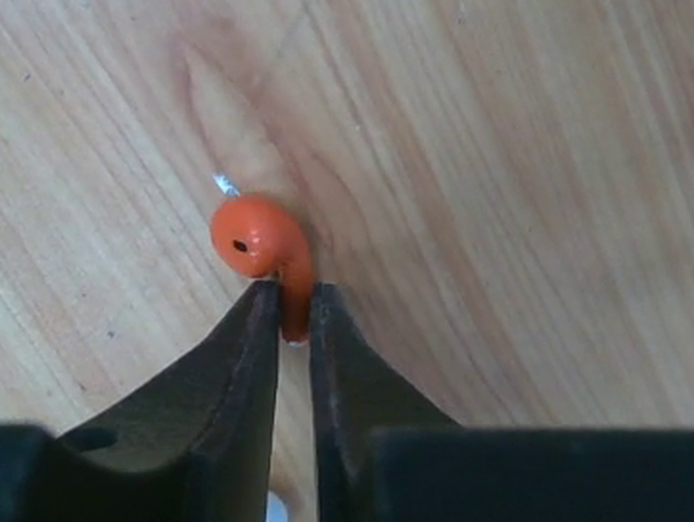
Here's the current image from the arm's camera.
Report the depth value at point <25, 94>. [centimetres] Seen from the camera, point <25, 94> lies at a depth of 13.8 cm.
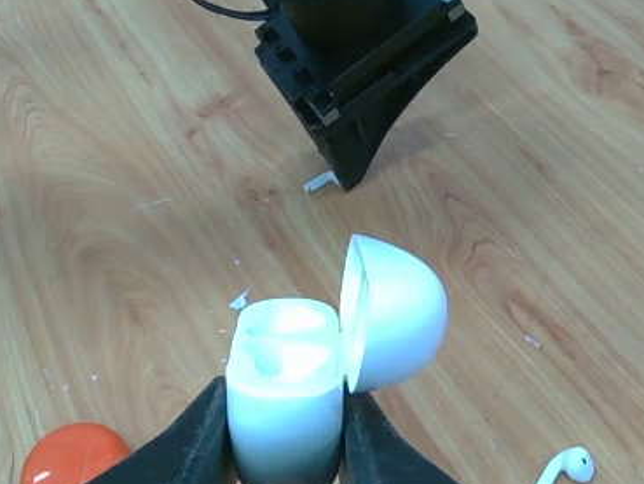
Report the depth value at point <82, 261>. [centimetres] Seen from the camera, point <82, 261> lies at a depth of 39.4 cm.
